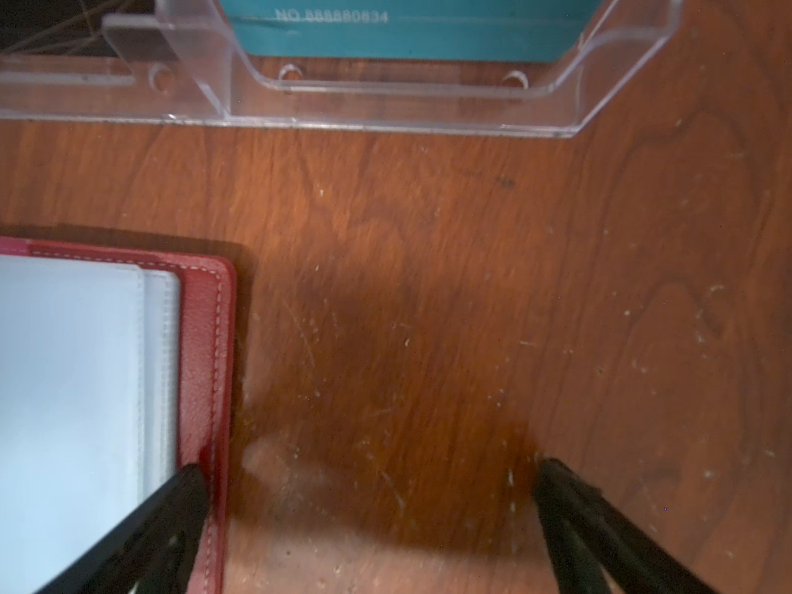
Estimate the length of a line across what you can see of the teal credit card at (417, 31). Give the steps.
True size ~ 8.4 cm
Opposite edges: (234, 31), (582, 31)
Size in the image = 582 - 234 = 348 px
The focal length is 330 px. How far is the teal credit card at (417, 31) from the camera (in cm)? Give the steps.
Depth = focal length * true size / size in the image = 330 * 8.4 / 348 = 8.0 cm
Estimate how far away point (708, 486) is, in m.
0.095
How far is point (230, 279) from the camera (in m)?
0.094
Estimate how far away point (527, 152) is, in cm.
9.3
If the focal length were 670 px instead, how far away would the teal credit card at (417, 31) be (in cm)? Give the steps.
Depth = focal length * true size / size in the image = 670 * 8.4 / 348 = 16.2 cm
